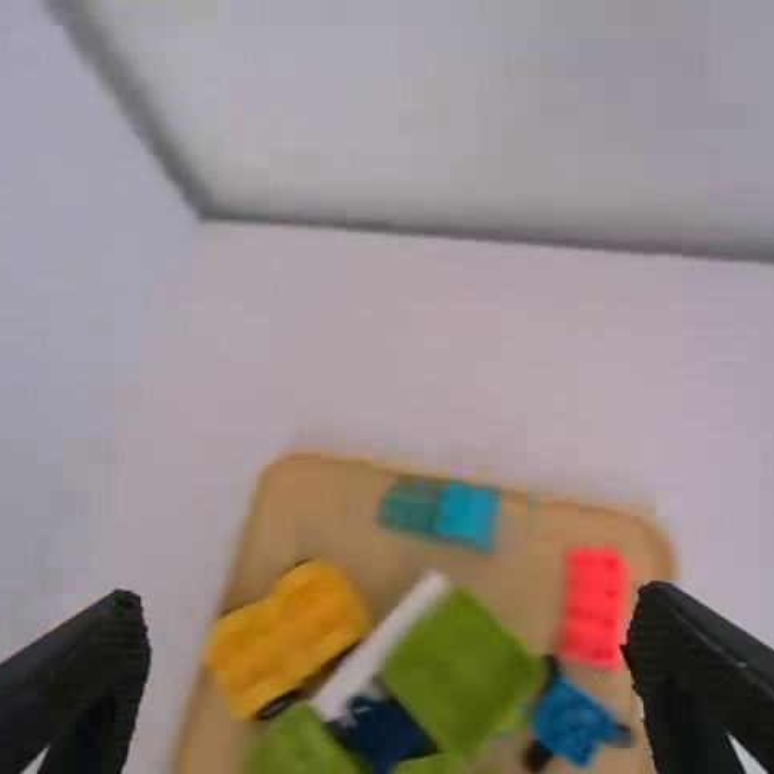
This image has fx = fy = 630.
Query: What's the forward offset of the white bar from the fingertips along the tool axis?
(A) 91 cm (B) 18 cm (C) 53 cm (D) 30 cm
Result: B
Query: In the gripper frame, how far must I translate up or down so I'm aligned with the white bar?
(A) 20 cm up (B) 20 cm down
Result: B
